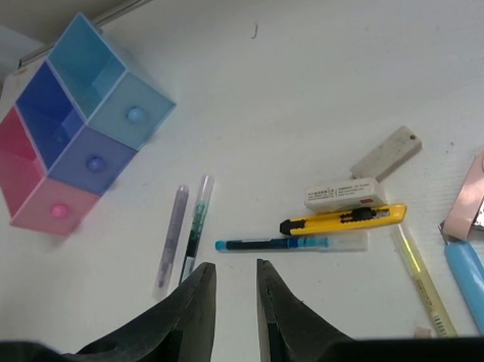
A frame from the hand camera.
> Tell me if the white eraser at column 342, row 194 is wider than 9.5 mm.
yes
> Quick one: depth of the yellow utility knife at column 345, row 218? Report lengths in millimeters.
about 317 mm
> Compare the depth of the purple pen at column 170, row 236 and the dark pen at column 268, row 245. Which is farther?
the purple pen
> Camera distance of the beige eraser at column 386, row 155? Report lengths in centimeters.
about 31.0 cm
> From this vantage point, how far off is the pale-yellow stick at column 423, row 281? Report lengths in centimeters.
about 28.0 cm
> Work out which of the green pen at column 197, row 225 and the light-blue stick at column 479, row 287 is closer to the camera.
the light-blue stick
